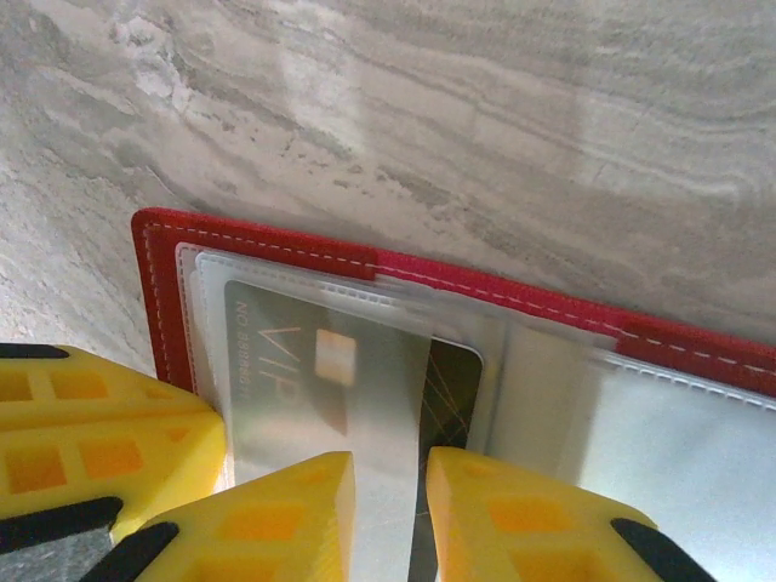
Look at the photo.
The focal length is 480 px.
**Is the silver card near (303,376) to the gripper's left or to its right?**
Left

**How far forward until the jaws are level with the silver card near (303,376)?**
Approximately 0.5 in

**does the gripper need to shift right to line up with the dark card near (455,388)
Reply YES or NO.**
YES

